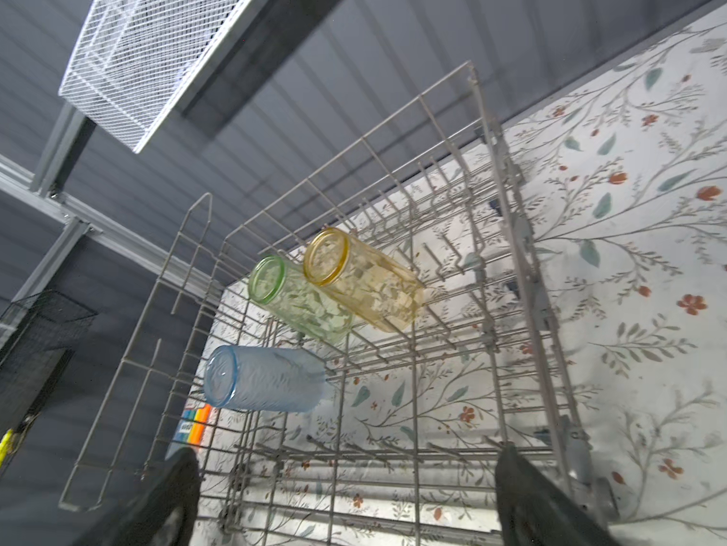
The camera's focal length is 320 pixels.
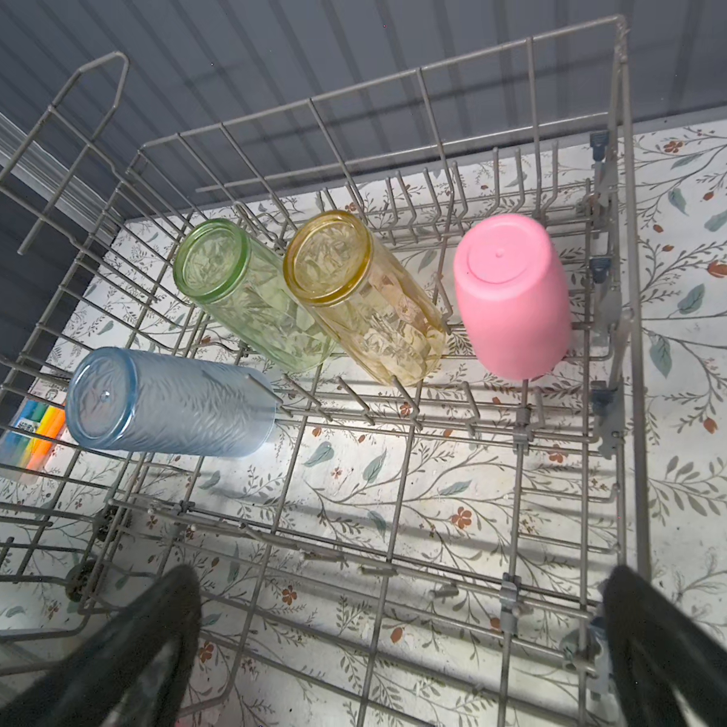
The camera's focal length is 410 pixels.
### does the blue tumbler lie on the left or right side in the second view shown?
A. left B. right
A

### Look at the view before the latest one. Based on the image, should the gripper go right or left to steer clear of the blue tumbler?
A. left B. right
B

